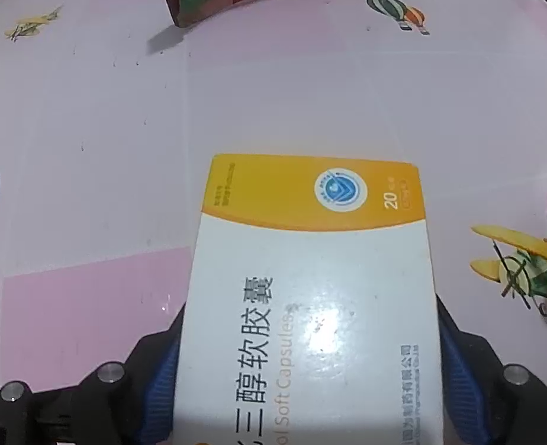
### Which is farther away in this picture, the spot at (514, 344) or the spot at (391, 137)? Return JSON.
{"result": "spot at (391, 137)"}

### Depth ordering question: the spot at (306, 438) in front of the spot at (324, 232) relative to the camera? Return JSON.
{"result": true}

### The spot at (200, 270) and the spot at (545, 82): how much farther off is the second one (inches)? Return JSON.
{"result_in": 3.2}

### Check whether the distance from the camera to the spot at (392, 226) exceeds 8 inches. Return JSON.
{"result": false}

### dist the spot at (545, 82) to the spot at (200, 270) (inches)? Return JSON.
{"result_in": 9.6}

